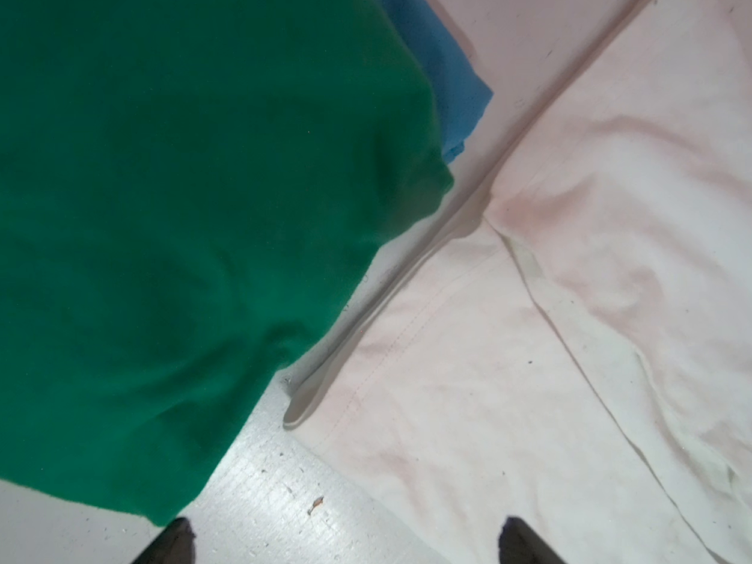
In image terms, to be aligned with the gripper, the white t-shirt at (641,335) must travel to the left.
The horizontal direction the white t-shirt at (641,335) must move in the image to reach the dark green t-shirt at (47,210) is left.
In distance from the camera, the dark green t-shirt at (47,210) compared with the white t-shirt at (641,335) is closer.
Vertical direction in the photo, the white t-shirt at (641,335) to the dark green t-shirt at (47,210): up.
